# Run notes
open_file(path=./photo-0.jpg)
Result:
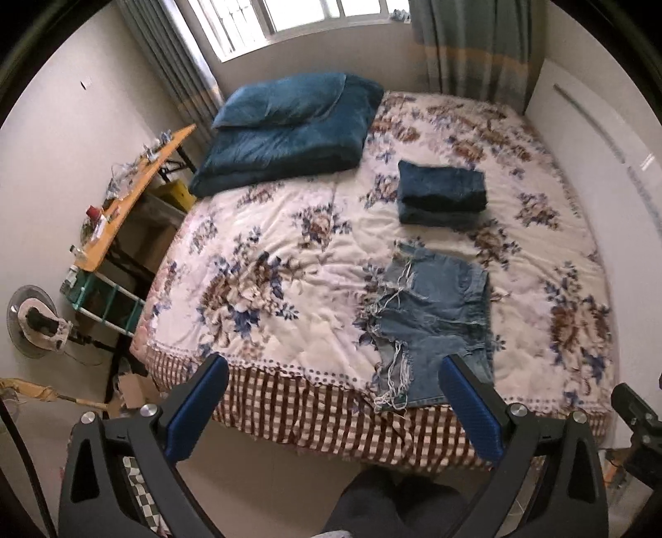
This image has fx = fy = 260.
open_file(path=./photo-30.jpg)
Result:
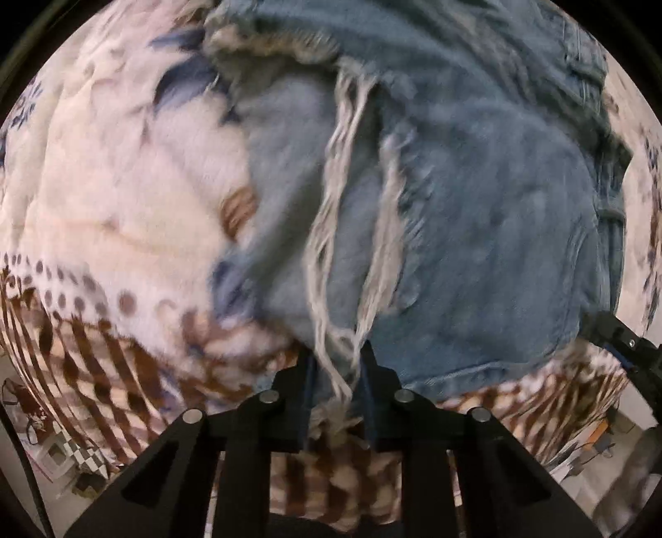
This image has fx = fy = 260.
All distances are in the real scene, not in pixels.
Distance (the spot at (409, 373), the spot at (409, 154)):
93 millimetres
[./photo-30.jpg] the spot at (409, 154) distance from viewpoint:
81 millimetres
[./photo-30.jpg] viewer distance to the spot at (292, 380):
78 millimetres
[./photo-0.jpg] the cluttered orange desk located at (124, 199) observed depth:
1099 millimetres
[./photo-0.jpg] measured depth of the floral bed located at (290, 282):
738 millimetres
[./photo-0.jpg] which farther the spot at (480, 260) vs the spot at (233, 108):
the spot at (233, 108)
